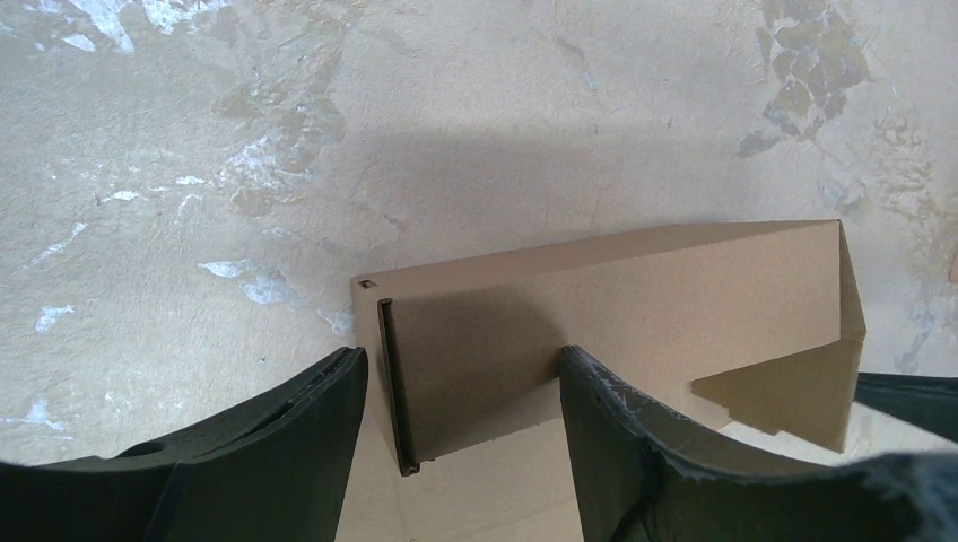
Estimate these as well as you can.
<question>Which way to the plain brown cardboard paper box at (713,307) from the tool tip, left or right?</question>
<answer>right</answer>
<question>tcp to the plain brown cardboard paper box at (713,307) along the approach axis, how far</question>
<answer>about 0.9 inches</answer>
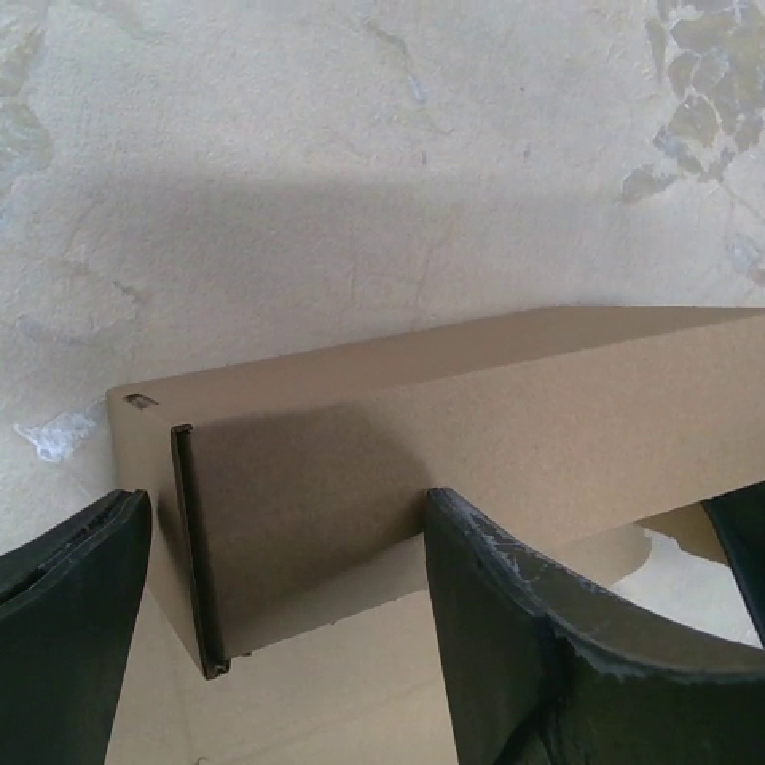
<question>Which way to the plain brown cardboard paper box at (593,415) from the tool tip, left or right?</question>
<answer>right</answer>
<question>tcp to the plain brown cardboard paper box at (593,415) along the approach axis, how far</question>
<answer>about 1.0 inches</answer>
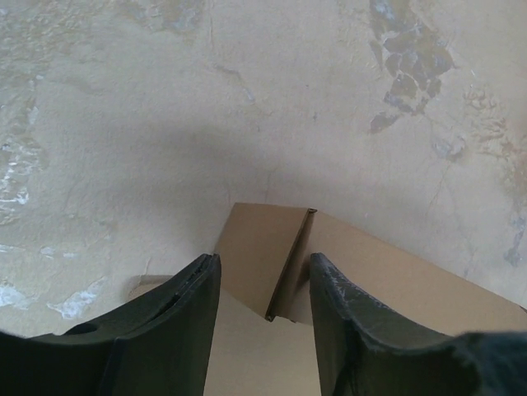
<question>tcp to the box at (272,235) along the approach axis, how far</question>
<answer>about 0.9 inches</answer>
